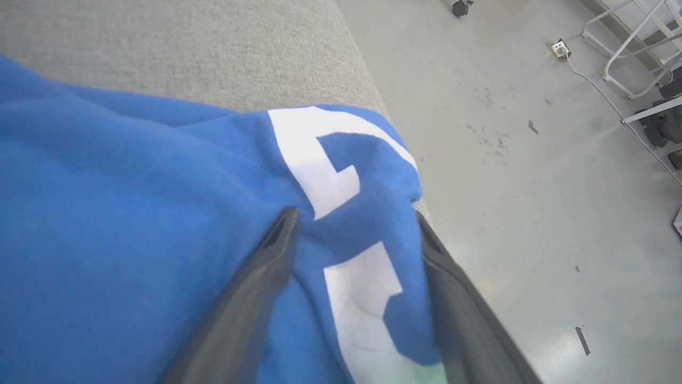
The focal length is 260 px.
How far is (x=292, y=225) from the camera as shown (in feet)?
0.31

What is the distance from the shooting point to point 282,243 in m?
0.09
